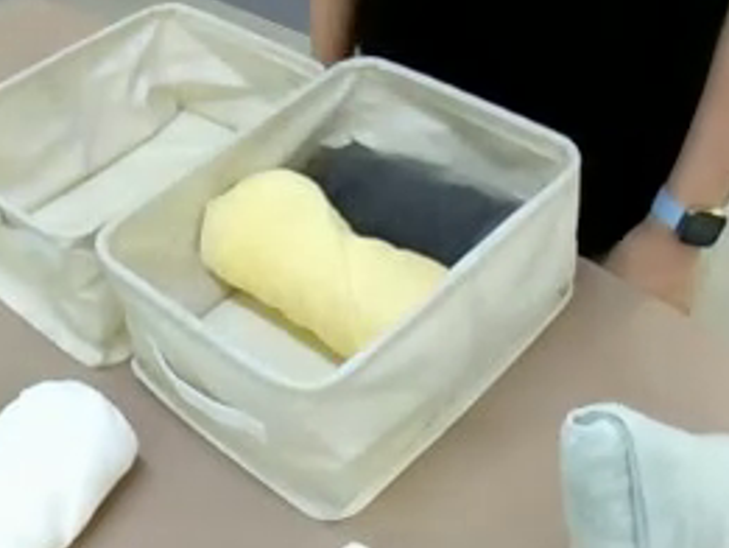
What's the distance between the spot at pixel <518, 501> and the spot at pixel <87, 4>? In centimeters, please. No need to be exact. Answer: Roughly 263 centimeters in a straight line.
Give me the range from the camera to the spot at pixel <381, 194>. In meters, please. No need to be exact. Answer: 0.77 meters.
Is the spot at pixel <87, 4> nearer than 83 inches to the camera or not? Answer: no
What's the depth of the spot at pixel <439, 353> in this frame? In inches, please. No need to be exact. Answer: The spot at pixel <439, 353> sits about 25 inches away.
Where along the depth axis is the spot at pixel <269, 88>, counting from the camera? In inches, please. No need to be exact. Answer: It's 36 inches away.
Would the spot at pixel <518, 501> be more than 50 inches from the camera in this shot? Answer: no
